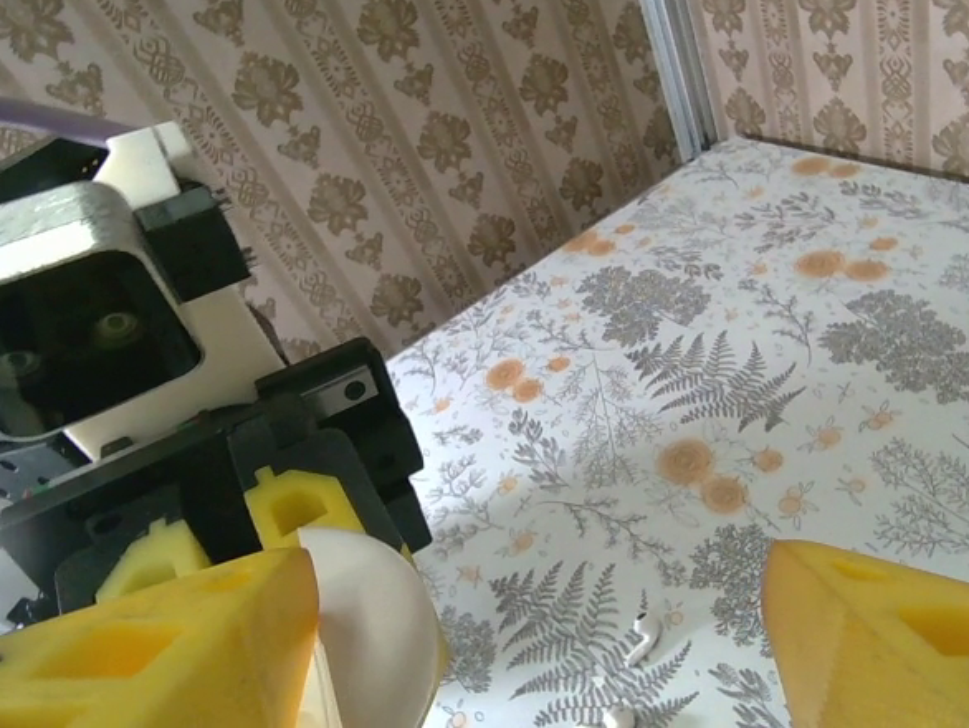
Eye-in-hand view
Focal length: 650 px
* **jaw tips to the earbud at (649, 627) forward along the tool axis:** 198mm.
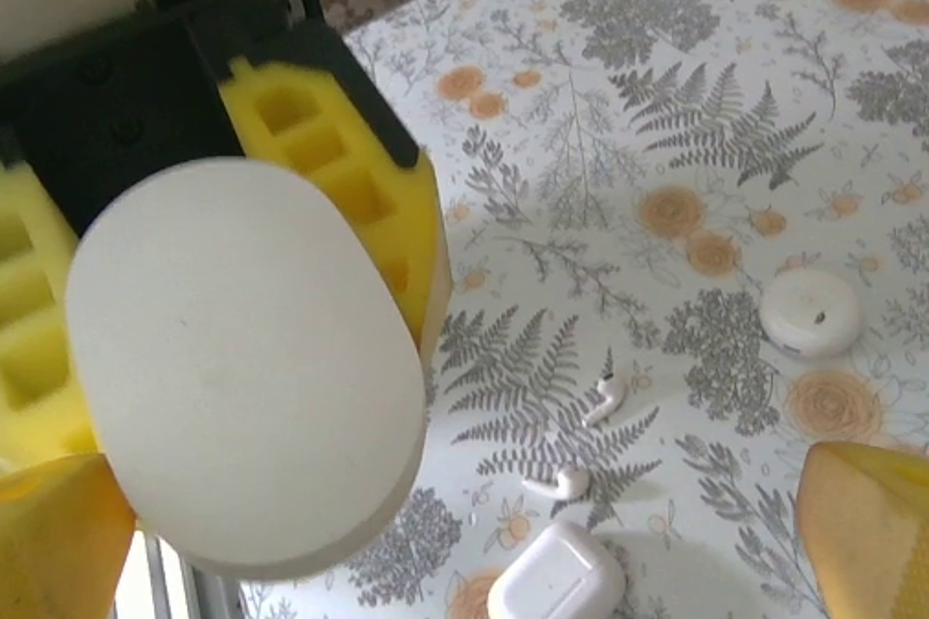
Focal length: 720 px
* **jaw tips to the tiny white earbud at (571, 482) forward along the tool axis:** 193mm.
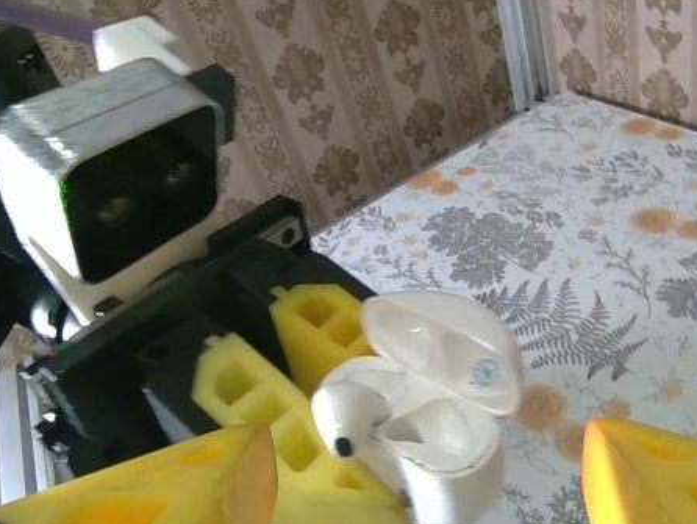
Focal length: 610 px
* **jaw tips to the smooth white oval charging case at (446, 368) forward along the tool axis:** 45mm.
